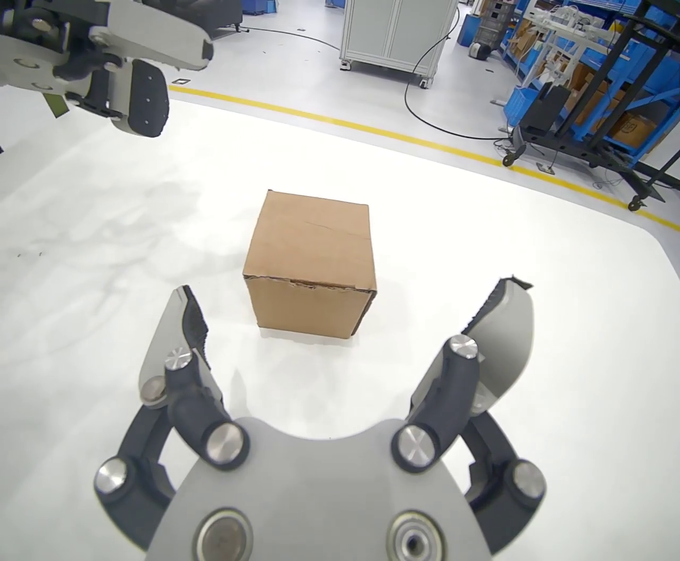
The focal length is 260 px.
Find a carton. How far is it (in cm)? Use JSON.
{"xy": [311, 265], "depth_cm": 16.4}
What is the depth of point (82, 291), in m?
0.224
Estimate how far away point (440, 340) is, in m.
0.232
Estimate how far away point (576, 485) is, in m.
0.174
